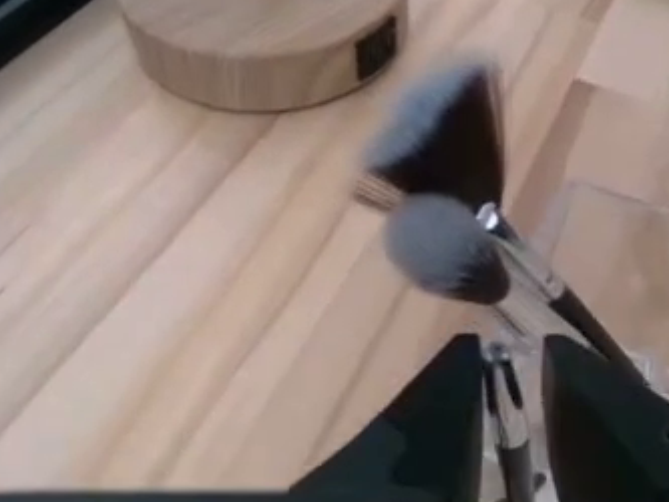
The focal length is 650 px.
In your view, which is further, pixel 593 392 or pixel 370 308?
pixel 370 308

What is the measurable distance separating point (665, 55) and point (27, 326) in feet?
1.047

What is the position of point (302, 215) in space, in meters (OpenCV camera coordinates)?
(-0.012, -0.015, 0.277)

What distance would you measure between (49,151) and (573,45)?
256 mm

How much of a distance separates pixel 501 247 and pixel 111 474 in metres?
0.162

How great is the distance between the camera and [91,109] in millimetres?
321

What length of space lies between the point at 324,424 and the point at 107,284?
10.2 cm

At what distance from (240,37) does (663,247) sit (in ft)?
0.669

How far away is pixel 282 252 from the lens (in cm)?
26.7

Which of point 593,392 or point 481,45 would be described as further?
point 481,45

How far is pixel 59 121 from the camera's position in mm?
318

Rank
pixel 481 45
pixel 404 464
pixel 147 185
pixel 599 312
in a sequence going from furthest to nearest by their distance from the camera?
pixel 481 45 > pixel 147 185 > pixel 599 312 > pixel 404 464

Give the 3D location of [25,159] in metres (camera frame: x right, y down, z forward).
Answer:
(-0.129, -0.039, 0.306)

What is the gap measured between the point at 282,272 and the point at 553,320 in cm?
13.6

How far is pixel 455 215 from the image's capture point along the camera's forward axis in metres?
0.117

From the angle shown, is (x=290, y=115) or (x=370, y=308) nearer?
(x=370, y=308)

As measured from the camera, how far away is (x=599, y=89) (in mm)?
308

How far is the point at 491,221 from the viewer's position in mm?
120

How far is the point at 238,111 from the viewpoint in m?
0.314

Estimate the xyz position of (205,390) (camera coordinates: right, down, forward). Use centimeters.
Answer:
(-4.3, 4.8, 23.7)

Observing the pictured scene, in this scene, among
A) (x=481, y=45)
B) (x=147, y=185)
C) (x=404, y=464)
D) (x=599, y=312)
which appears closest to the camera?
(x=404, y=464)

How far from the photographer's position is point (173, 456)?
0.224 m

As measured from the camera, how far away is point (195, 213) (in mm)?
281
